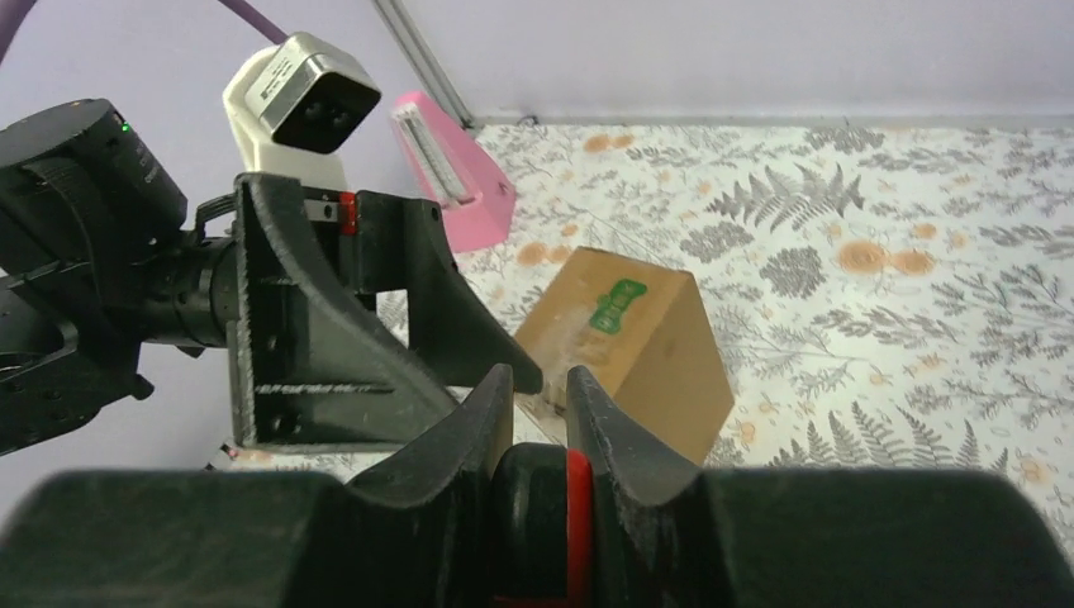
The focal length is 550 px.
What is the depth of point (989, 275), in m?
0.451
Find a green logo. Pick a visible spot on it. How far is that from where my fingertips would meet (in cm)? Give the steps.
Where the fingertips would meet: pixel (539, 377), depth ≈ 14.9 cm
Green logo: pixel (613, 303), depth ≈ 35.5 cm
Ahead = object depth - fingertip depth = 35.5 - 14.9 = 20.6 cm
Right of the fingertips ≈ 4.7 cm
Down from the fingertips ≈ -2.3 cm
Straight-line distance = sqrt(ahead^2 + right^2 + down^2) = sqrt(20.6^2 + 4.7^2 + (-2.3)^2) = 21.3 cm
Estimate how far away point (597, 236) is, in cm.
65.8
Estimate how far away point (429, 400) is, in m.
0.194
